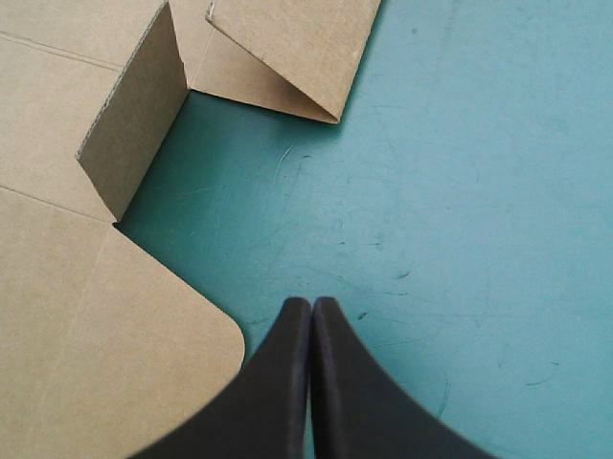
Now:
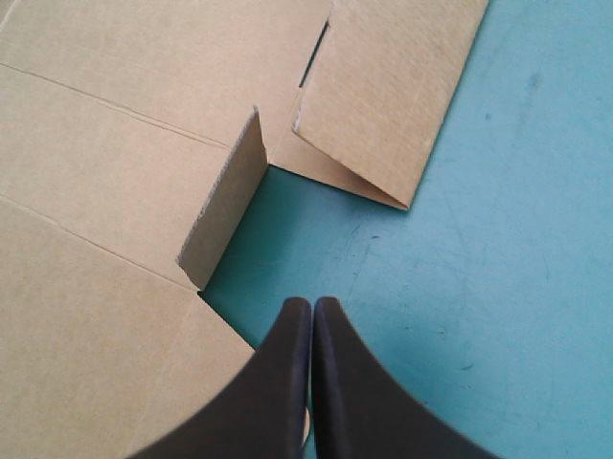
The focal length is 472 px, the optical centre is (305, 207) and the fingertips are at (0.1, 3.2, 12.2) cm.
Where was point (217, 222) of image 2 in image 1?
[129, 130]
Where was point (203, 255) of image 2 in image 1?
[113, 168]
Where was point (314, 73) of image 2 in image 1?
out of view
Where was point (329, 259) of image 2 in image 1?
[259, 182]
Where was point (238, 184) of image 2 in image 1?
[151, 92]
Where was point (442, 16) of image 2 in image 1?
out of view
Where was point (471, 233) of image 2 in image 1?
[403, 145]
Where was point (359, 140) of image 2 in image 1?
[282, 39]
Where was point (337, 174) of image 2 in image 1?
[263, 91]
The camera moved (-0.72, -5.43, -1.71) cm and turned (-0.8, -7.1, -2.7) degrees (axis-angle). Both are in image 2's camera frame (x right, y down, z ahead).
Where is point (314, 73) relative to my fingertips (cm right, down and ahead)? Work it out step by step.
In image 1: out of view, so can't triangulate
Estimated depth ≈ 24.0 cm
Right of the camera = (x - centre x) × depth / focal length = (314 - 305) × 24.0 / 472 = 0.5 cm
Down from the camera = (y - centre y) × depth / focal length = (73 - 207) × 24.0 / 472 = -6.8 cm
Offset = (right, down, depth) - fingertips = (0.5, -6.8, 24.0) - (0.1, 3.2, 12.2) = (0.4, -10.0, 11.8) cm
Between the fingers? no
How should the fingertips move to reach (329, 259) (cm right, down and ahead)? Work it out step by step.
In image 1: (259, 182)
Lens distortion: small
Corrected for the turn = (259, 182) rotated by (0.8, 7.1, 2.7) degrees = (319, 175)
Shift in y = 175 - 259 = -84 px
Pixels from centre = 175 - 207 = -32 px
Depth = (focal length × move down - pixels from centre × move ahead) / shift = (472 × (-5.43) - (-32) × (-1.71)) / (-84) = (-2562.96 - 54.72) / (-84) = -2617.68 / (-84) = 31.2 cm
Right of the camera = (x - centre x) × depth / focal length = (329 - 305) × 31.2 / 472 = 1.6 cm
Down from the camera = (y - centre y) × depth / focal length = (259 - 207) × 31.2 / 472 = 3.4 cm
Offset = (right, down, depth) - fingertips = (1.6, 3.4, 31.2) - (0.1, 3.2, 12.2) = (1.5, 0.2, 19.0) cm
Between the fingers? no
